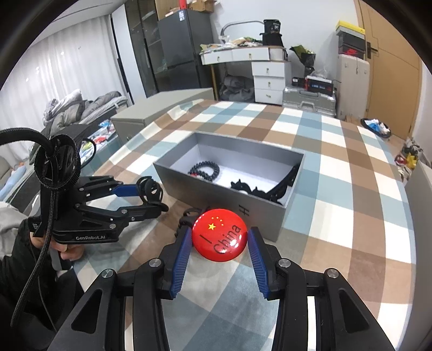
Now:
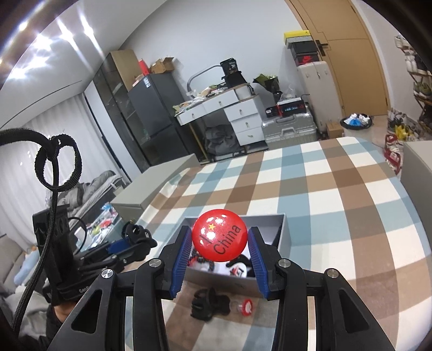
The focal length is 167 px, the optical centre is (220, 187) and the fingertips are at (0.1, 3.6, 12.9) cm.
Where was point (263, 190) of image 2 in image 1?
[277, 137]
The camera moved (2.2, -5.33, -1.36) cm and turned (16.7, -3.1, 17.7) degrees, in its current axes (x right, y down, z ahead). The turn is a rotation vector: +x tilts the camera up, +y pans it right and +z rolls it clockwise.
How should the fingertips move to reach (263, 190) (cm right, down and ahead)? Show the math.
In image 1: (277, 137)
Lens distortion: too large to triangulate
Estimated depth ≈ 37.4 cm
Right of the camera ≈ 9.9 cm
Down from the camera ≈ 0.6 cm
From the fingertips = (right, down, depth) − fingertips = (9.9, 0.6, 37.4) − (0.1, 3.6, 12.9) = (9.8, -3.0, 24.5) cm
Between the fingers? no
